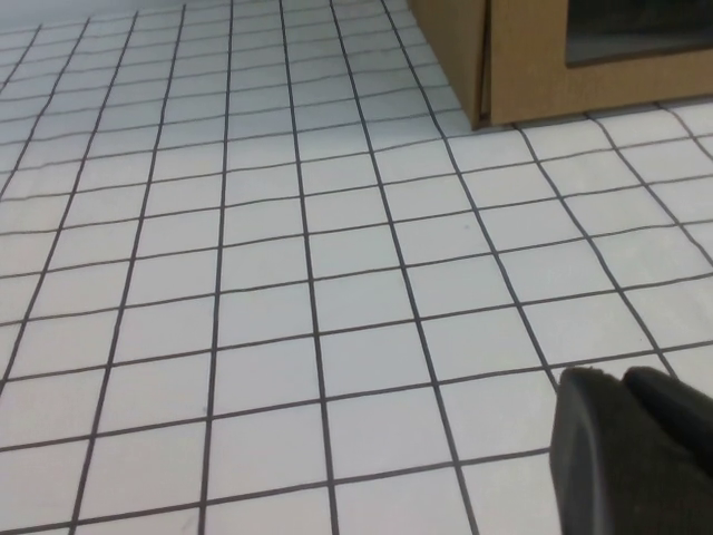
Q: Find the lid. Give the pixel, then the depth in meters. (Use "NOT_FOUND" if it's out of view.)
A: NOT_FOUND
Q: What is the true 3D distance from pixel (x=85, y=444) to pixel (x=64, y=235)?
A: about 0.156m
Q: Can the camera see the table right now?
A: yes
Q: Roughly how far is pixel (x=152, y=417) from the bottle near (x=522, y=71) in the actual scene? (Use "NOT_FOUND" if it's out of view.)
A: NOT_FOUND
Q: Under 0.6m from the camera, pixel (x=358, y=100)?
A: yes
